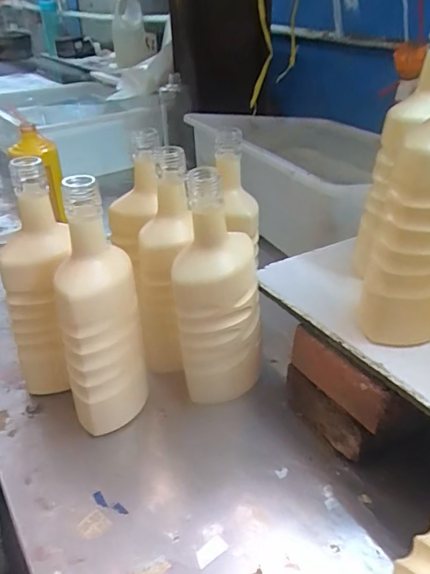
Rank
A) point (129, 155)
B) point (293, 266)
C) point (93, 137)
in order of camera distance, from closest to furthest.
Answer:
point (293, 266)
point (93, 137)
point (129, 155)

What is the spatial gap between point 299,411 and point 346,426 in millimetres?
67

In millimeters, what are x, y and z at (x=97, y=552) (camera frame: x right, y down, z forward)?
(-97, 219, 377)

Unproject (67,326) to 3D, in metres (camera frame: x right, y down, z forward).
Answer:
(-0.130, 0.035, 0.403)

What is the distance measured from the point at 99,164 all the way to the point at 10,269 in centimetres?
67.0

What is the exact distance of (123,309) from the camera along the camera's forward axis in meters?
0.430

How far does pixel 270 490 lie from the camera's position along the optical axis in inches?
16.77

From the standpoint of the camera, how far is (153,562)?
1.215 ft

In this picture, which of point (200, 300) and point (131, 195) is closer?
point (200, 300)

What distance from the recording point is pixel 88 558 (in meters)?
0.374

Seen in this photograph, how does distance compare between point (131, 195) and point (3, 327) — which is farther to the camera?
point (3, 327)

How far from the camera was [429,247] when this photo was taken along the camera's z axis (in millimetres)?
358

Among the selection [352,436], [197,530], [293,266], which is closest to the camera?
[197,530]

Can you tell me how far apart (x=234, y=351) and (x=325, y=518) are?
17.2 cm

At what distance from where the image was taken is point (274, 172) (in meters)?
0.585

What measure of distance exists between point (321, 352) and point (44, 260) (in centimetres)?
27.7

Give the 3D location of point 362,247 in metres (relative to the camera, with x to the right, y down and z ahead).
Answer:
(0.153, -0.042, 0.477)

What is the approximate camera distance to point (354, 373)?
40.8cm

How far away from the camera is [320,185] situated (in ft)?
2.058

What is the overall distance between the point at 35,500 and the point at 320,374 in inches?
11.42

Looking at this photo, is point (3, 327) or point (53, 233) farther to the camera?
point (3, 327)

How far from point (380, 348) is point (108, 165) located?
2.740ft

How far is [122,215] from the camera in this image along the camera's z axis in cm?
51.7
